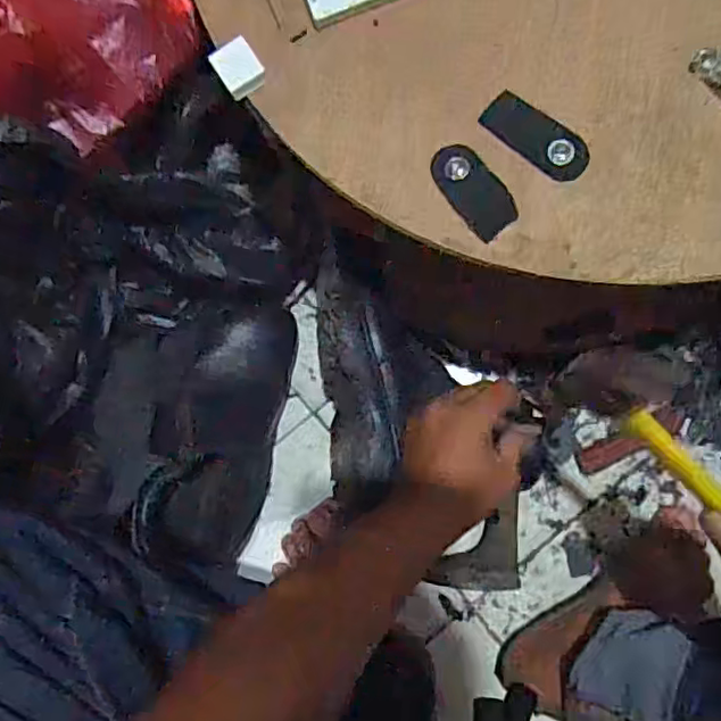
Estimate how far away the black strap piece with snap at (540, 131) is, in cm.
37.5
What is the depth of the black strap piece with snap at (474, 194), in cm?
37.6
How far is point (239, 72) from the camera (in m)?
0.389
